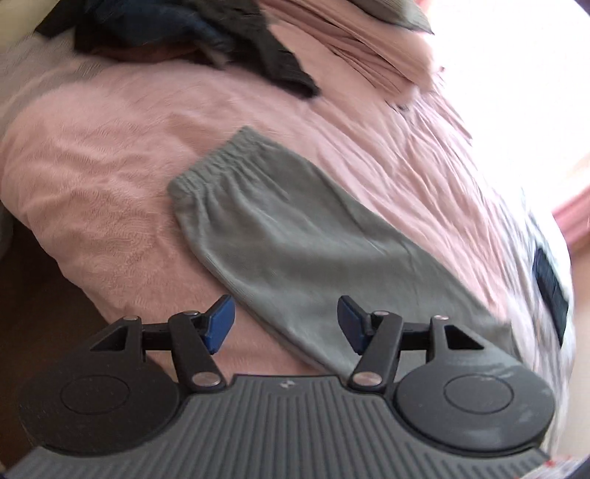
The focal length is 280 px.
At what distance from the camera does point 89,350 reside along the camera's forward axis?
62mm

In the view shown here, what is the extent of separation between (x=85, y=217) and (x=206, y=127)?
0.190 m

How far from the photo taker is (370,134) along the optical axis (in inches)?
20.38

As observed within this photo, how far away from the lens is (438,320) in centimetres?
8.7

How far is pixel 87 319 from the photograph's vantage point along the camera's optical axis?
0.580m

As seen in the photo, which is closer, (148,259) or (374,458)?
(374,458)

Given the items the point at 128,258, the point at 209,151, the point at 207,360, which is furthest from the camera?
the point at 209,151

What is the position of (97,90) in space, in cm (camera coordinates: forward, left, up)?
(28.5, 28.4, 21.2)

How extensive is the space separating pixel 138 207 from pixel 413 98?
742 millimetres

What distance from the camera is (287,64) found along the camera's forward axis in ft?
1.562

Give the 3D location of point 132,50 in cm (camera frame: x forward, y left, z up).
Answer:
(31.3, 25.6, 29.9)

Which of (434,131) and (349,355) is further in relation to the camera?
(434,131)

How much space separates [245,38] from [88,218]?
383 millimetres

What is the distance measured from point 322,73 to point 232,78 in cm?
24.5

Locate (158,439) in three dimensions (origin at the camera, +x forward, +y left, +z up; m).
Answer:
(0.038, 0.026, -0.041)

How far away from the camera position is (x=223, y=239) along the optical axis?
0.833 ft

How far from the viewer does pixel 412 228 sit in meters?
0.423

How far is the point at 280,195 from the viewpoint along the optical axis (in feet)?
1.048

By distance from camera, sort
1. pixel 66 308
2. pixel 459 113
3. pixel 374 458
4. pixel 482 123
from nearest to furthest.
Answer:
pixel 374 458
pixel 66 308
pixel 459 113
pixel 482 123

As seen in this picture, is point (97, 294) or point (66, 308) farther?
point (66, 308)

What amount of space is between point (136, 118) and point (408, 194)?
47.5 cm

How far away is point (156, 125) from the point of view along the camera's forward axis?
29.9 centimetres

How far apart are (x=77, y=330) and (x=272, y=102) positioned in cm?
75.3
